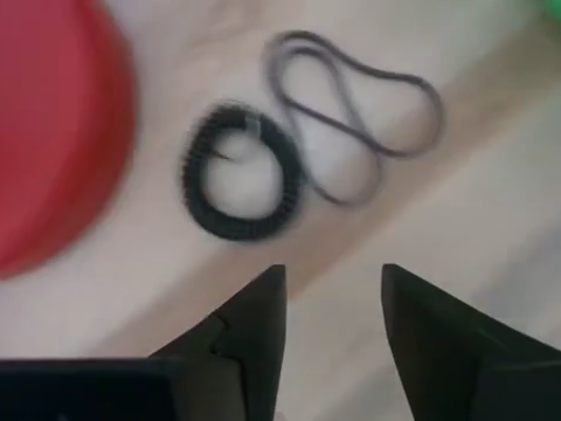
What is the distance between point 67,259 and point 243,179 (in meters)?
0.08

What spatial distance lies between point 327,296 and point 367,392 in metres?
0.04

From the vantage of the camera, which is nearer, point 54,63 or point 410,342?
point 410,342

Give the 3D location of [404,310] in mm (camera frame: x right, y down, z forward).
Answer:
(29, 23, 85)

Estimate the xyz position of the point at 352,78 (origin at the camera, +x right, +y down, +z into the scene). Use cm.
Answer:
(2.9, -5.3, 15.2)

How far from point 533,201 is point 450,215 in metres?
0.03

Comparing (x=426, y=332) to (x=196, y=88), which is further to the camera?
(x=196, y=88)

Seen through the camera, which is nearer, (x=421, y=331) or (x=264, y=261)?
(x=421, y=331)

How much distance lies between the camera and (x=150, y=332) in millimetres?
156

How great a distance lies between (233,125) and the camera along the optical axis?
0.511ft

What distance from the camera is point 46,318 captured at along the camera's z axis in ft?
0.53

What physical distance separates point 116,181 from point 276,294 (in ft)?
0.34

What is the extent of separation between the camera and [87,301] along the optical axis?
0.16 m

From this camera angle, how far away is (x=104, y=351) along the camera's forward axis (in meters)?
0.16

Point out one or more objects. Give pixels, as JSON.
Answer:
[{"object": "black coiled ring", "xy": [241, 174]}]

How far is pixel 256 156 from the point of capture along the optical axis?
155mm

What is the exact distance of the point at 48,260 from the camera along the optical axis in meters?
0.16

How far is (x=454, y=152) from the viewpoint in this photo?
0.15m
